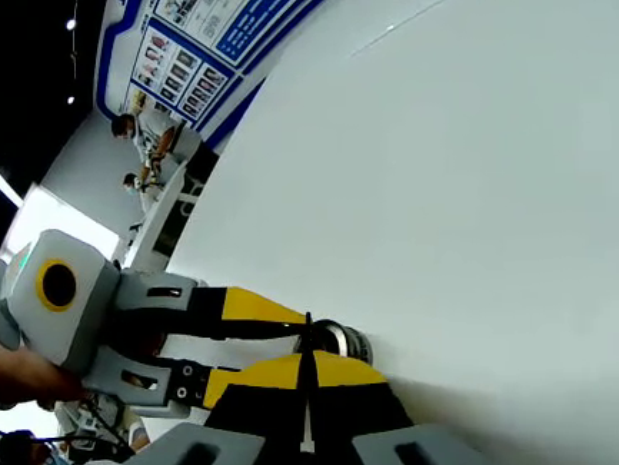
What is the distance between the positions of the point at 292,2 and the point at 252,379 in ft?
8.03

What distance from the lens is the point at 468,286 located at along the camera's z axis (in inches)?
4.64

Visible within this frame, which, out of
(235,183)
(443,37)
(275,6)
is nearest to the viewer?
(443,37)

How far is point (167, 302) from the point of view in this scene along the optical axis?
15.5cm

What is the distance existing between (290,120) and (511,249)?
0.39 metres

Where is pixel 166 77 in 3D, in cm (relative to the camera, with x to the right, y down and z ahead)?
(-159.1, -168.3, 276.3)

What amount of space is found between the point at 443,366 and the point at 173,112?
3923 mm

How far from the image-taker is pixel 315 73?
0.47 metres

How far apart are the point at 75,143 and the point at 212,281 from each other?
15.197 ft

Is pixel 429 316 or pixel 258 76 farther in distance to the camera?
pixel 258 76

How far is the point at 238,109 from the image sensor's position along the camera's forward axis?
9.880 ft

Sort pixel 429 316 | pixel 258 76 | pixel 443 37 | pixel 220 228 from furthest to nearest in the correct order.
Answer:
pixel 258 76 > pixel 220 228 > pixel 443 37 > pixel 429 316

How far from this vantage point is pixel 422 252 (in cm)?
14.7

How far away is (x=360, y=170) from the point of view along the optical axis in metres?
0.23

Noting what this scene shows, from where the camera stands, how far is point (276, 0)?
1.79 m

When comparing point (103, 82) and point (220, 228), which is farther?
point (103, 82)

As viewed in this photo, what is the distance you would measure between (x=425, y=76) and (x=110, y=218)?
442.7 cm

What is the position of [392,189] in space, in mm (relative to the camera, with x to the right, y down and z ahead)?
(53, -27, 188)

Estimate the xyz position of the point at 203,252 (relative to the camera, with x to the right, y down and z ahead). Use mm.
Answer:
(-162, 32, 444)

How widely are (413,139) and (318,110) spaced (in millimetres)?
204

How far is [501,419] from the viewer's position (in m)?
0.08

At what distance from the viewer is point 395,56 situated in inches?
10.82

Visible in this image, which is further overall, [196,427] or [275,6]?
[275,6]
